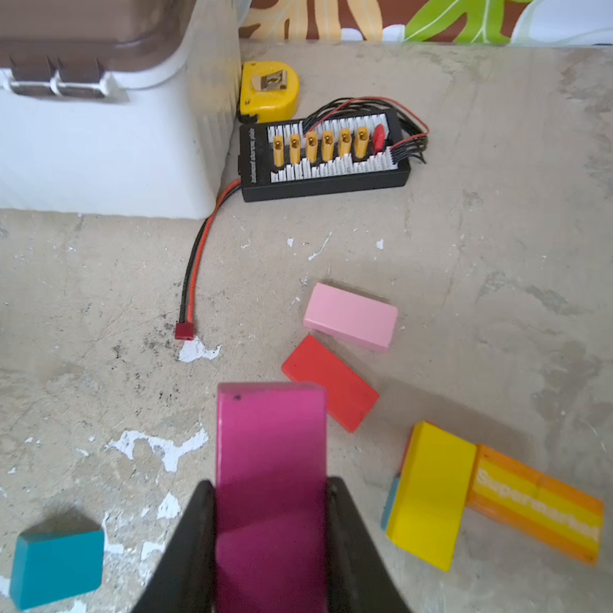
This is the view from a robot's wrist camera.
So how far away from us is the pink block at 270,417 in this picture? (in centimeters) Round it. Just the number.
9
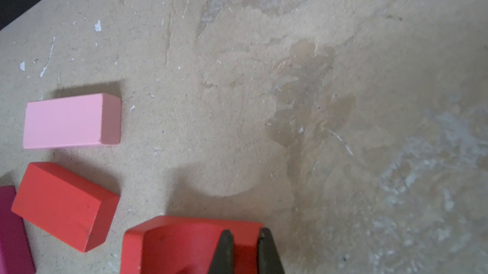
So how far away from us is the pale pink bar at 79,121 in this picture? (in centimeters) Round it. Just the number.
13
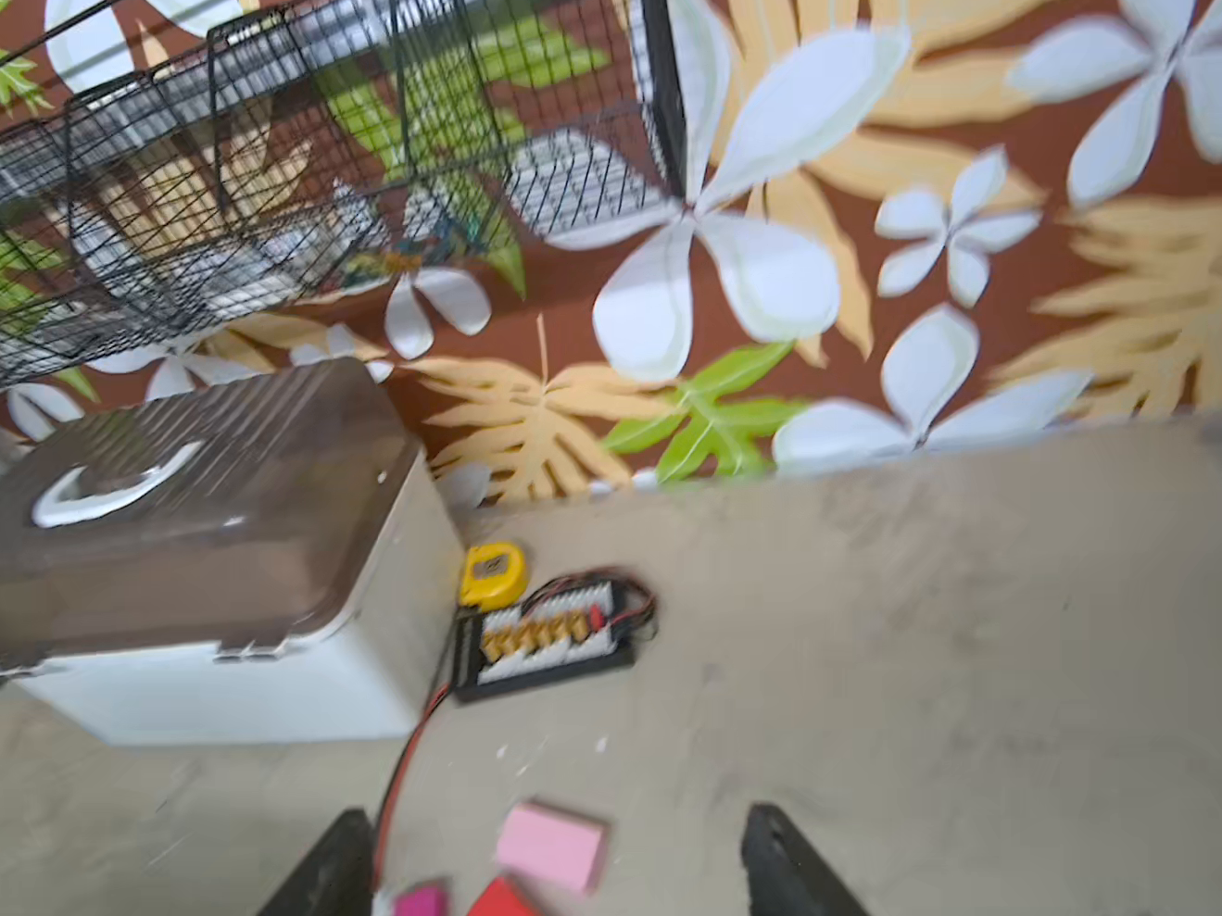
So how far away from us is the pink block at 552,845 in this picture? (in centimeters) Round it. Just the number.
36
